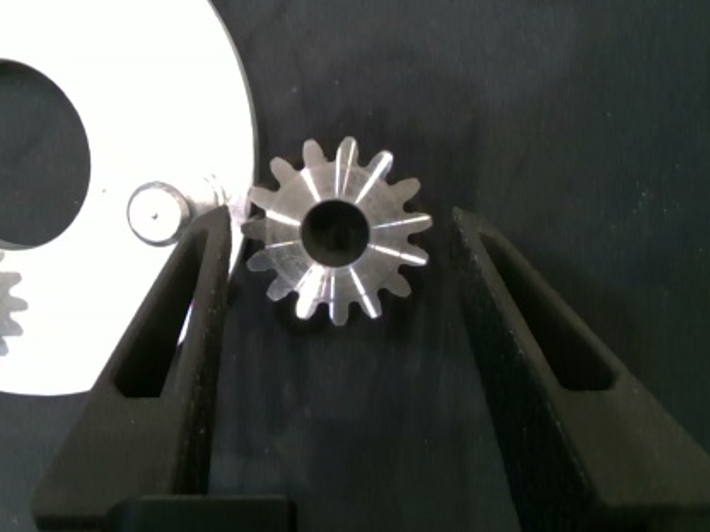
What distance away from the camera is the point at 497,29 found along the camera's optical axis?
0.440 feet

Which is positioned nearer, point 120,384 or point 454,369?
point 120,384

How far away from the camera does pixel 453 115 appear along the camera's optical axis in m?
0.139

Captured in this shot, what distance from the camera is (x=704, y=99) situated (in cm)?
13.7

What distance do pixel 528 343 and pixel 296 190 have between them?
0.189 ft

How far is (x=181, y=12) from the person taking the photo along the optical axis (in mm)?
128

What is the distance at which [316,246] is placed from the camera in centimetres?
12.5

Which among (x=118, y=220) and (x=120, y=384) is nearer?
(x=120, y=384)

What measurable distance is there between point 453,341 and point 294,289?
0.167 feet

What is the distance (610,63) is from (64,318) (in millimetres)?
154

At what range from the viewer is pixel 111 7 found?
128 mm

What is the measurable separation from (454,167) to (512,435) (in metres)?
0.072

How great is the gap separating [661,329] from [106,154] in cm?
14.9

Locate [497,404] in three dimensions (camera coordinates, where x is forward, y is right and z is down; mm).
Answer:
(99, 24, 24)

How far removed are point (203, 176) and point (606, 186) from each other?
0.099m

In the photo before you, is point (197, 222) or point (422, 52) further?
point (422, 52)

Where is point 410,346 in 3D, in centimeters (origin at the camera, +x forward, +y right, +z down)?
(15.3, 1.4, 2.2)

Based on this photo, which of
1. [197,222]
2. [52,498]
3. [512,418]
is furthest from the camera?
[197,222]

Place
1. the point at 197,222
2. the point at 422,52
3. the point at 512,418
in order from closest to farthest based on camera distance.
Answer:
the point at 512,418 < the point at 197,222 < the point at 422,52

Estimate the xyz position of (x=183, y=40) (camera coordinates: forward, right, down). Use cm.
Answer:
(13.0, -4.2, -5.5)

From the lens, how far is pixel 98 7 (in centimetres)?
12.8

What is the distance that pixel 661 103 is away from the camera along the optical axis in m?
0.137

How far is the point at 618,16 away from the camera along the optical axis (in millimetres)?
133
